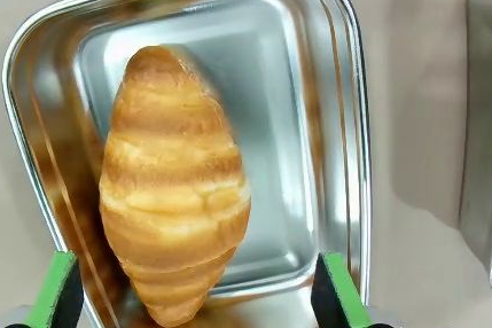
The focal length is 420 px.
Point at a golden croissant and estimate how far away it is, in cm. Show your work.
Position in the image: (173, 247)
Opposite edges: (99, 203), (242, 166)
Size in pixels = √((242 - 99)² + (203 - 166)²) = 148 px
True size ≈ 6.5 cm
Depth = focal length × true size / size in pixels = 420 × 6.5 / 148 = 18.4 cm
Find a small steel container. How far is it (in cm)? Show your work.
Position in the image: (48, 56)
Opposite edges: (40, 203), (369, 145)
Size in pixels = √((369 - 40)² + (203 - 145)²) = 334 px
True size ≈ 12.9 cm
Depth = focal length × true size / size in pixels = 420 × 12.9 / 334 = 16.2 cm
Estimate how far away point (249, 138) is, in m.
0.203
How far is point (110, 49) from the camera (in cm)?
18.6
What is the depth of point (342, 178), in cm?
17.4
